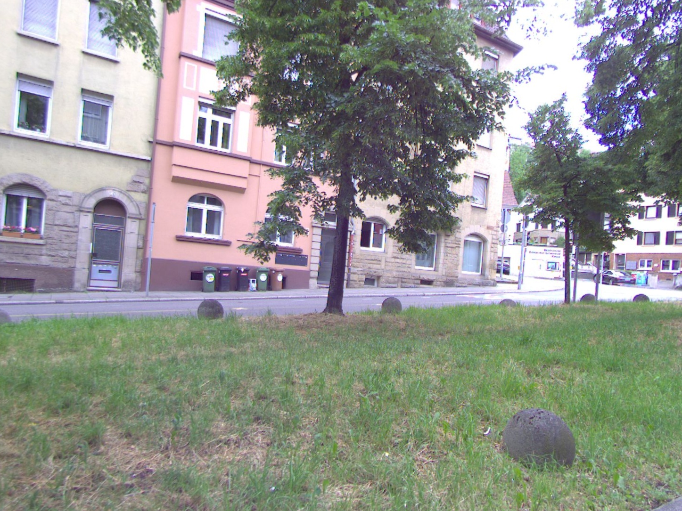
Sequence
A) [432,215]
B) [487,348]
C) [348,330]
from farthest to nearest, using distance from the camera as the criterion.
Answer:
[432,215]
[348,330]
[487,348]

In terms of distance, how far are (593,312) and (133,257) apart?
47.4ft

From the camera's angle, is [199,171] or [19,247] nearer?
[19,247]

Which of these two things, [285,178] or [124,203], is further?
[124,203]

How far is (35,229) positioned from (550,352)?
15621 millimetres

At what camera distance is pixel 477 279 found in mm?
25971

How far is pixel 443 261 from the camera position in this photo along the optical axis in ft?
81.1

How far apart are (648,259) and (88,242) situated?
59.5 m

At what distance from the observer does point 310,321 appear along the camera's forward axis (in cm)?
774

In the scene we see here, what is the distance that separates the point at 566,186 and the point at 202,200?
1259 centimetres

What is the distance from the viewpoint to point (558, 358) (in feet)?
19.3

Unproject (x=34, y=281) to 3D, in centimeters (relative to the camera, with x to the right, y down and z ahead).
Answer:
(-1005, 82, 1478)

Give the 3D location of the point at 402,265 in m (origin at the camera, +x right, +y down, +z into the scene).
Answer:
(3.02, 0.48, 23.15)

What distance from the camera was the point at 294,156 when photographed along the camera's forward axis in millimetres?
7661

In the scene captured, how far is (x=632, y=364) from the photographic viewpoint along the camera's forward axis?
5.96 meters

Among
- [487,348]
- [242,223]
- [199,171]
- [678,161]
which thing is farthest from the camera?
[242,223]

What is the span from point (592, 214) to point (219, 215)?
13.2 meters

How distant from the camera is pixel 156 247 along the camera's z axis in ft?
55.4

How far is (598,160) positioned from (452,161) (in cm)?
722

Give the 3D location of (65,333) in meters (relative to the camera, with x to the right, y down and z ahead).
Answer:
(-3.52, 0.96, 5.78)

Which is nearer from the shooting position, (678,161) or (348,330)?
(348,330)

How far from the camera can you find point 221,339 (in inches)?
238

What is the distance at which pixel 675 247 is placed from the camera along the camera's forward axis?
175ft
